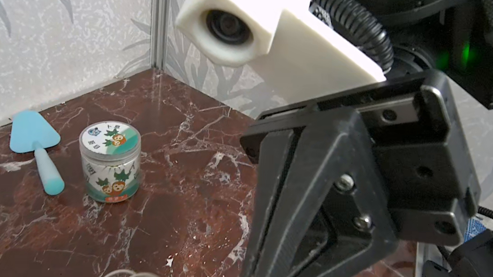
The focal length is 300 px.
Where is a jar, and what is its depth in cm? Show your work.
Position in the image: (109, 140)
Opposite edges: (109, 121), (109, 202)
Apparent span = 202 - 121 = 81 px
Real span ≈ 11.5 cm
Depth = focal length · real span / apparent span = 300 · 11.5 / 81 = 42.6 cm
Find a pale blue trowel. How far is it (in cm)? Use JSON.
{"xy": [34, 135], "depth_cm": 51.9}
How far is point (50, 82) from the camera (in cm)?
63.9
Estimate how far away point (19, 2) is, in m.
0.529
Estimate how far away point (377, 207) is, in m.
0.135
